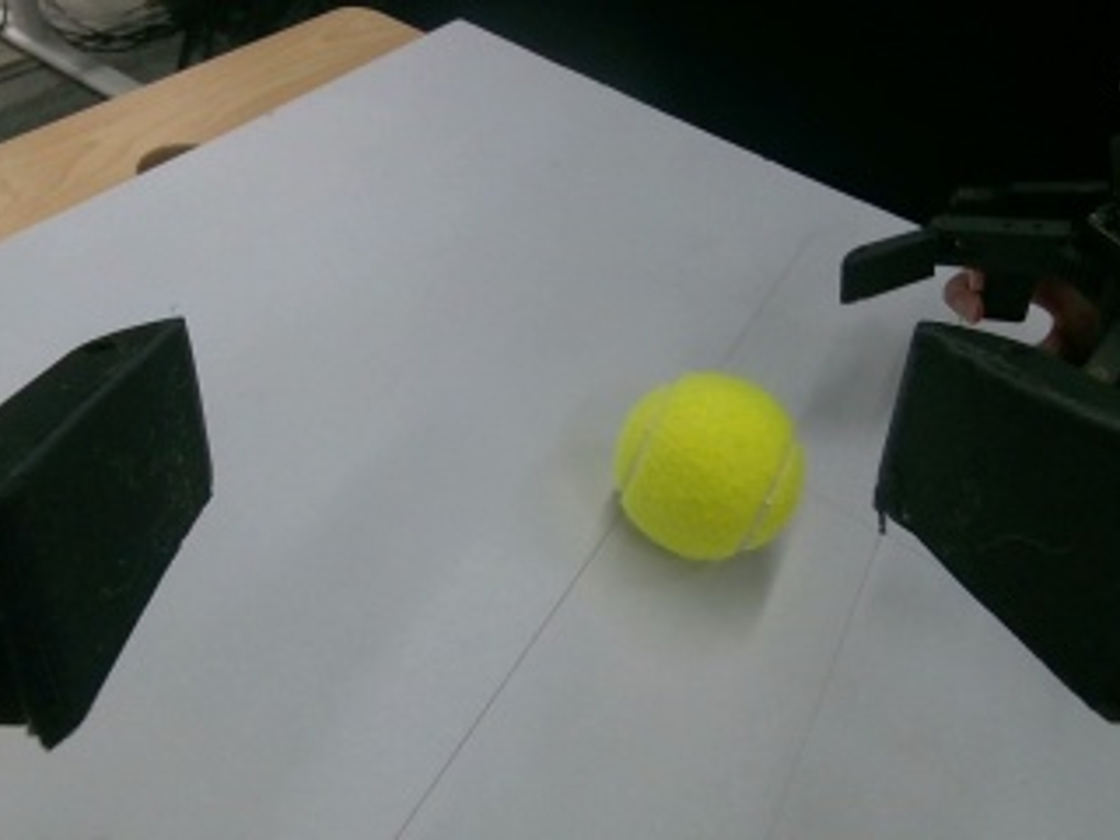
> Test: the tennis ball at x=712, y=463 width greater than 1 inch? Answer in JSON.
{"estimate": true}
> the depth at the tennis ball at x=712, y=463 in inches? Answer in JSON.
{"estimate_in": 9.8}
